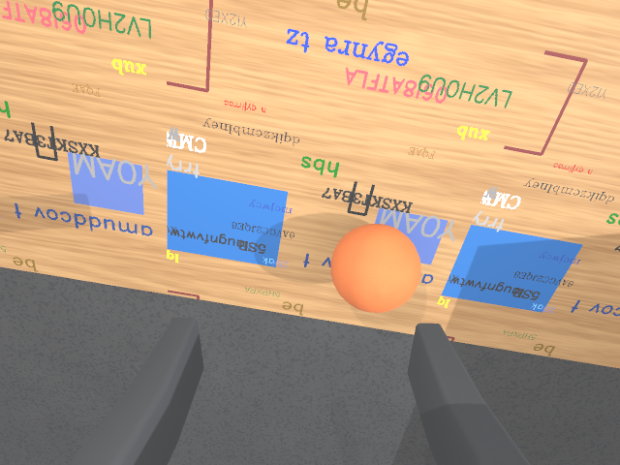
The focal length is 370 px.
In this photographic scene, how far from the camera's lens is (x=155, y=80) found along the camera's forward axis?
218 millimetres

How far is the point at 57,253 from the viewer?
277 mm

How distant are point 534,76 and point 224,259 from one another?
0.227m

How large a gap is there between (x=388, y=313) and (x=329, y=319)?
4.7 centimetres

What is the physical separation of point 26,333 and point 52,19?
25.3 centimetres

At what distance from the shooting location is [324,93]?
21.7 centimetres

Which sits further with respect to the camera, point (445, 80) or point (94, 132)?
point (94, 132)

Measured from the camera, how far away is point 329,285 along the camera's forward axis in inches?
11.04

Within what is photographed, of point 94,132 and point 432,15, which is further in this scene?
point 94,132

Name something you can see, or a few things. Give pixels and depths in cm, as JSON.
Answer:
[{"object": "ball", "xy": [375, 267], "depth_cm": 21.0}]

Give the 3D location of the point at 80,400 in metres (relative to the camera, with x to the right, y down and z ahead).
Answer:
(-0.219, 0.160, 0.354)

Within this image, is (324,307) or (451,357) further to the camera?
(324,307)

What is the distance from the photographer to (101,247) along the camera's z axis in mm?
273

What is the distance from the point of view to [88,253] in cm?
27.6

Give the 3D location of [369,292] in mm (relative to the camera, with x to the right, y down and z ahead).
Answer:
(34, 34, 213)

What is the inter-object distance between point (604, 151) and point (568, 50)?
68mm

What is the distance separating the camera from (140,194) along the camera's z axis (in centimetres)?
25.2

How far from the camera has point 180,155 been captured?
23.8cm
